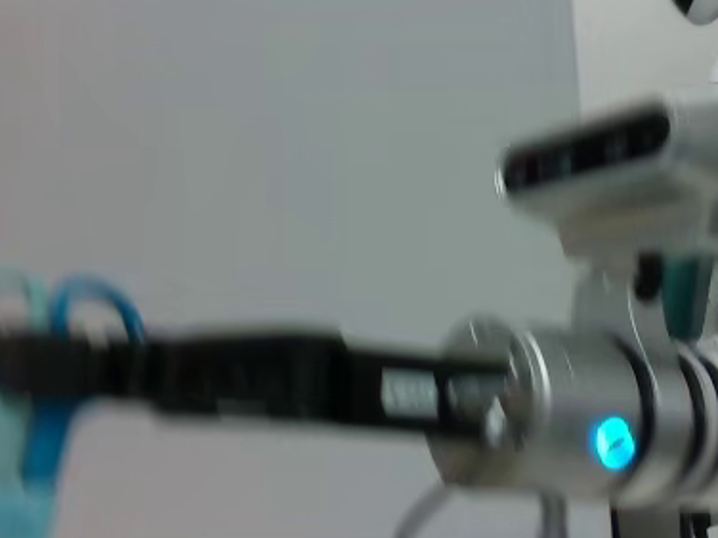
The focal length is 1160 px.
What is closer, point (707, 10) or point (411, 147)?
point (411, 147)

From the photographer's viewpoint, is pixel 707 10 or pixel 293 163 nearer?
pixel 293 163

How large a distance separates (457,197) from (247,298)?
15.3cm

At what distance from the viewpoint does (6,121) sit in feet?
2.533

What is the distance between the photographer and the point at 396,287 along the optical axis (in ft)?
2.438

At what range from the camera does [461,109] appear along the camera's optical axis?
72.0 cm

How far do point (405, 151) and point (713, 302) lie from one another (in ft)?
5.058

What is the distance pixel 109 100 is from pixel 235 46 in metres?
0.092

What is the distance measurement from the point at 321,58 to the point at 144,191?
5.78 inches

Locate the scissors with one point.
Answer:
(2, 506)

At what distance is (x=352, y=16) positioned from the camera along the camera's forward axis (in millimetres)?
723

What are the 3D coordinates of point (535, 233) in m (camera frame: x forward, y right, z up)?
(0.723, 0.110, 0.022)

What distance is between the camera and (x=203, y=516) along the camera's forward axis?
0.786m

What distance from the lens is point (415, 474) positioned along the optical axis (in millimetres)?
757

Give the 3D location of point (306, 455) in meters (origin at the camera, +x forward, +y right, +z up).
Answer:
(0.768, -0.034, -0.123)

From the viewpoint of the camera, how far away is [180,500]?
78.8 centimetres

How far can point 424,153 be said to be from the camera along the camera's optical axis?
2.388 feet
